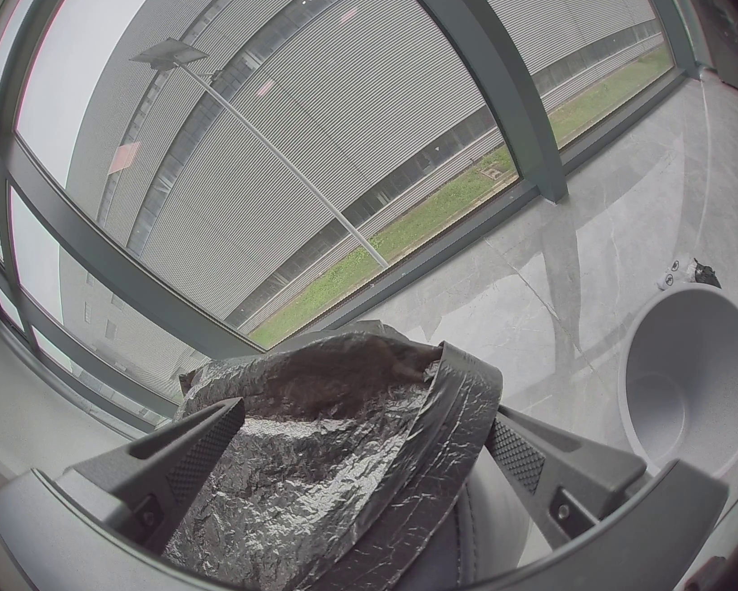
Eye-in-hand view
Which one is more distant from the lens: the spot at pixel 369,263 or the spot at pixel 445,102? Answer: spot at pixel 369,263
What's the range from the camera to the spot at pixel 439,259, in millimetres? Number only. Answer: 810
Given the spot at pixel 172,133 and the spot at pixel 541,194, return the one farther from the camera. Answer: spot at pixel 541,194
Please report the distance between the lens and the spot at pixel 458,281. I need it in millimetres. Number only. Answer: 743
For this image, determine the depth of the spot at pixel 337,118. I need it in millimetres. Number only. Answer: 553
